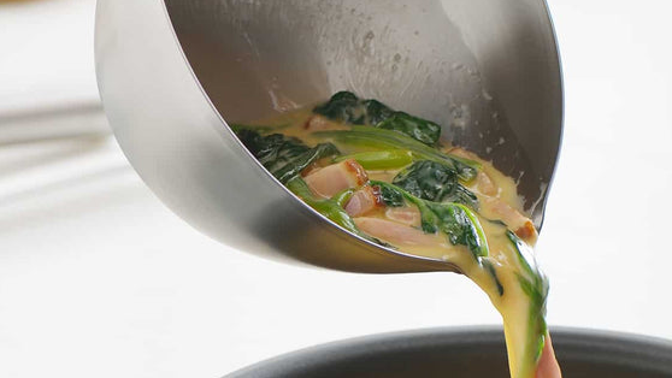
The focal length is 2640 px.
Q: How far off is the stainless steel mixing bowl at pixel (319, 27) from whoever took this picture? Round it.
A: 82 cm, roughly.
